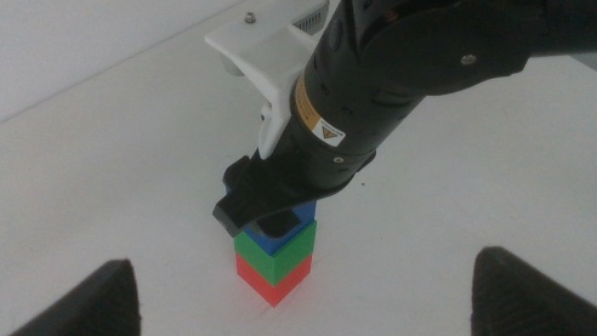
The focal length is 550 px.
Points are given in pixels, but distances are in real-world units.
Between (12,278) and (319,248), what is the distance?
0.303 m

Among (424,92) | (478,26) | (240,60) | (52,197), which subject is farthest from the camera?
(52,197)

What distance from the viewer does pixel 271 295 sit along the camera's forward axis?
0.501 metres

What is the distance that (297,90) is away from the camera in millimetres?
282

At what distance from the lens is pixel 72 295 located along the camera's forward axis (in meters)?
0.099

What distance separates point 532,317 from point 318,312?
440 millimetres

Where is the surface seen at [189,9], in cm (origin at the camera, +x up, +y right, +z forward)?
(21.1, -14.4, 72.6)

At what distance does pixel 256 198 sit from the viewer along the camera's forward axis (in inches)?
13.22

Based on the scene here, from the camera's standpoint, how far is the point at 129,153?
64.3cm

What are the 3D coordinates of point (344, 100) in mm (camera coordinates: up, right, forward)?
(31, 21, 249)

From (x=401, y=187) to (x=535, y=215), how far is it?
143 mm

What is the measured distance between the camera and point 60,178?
619mm

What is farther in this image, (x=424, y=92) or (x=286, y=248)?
(x=286, y=248)

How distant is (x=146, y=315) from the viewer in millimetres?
517

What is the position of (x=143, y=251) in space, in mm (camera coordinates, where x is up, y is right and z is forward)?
(-85, -158, 561)

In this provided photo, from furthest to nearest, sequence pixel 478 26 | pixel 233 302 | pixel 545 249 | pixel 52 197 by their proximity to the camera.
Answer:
pixel 52 197
pixel 545 249
pixel 233 302
pixel 478 26

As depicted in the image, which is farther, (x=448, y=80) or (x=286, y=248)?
(x=286, y=248)

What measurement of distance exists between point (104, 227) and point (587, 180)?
529 mm

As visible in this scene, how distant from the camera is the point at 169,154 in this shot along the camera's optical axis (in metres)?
0.642

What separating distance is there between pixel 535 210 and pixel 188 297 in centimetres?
37.2

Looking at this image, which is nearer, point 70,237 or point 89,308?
point 89,308

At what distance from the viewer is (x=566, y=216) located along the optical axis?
23.05 inches

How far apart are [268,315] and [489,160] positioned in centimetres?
31.0
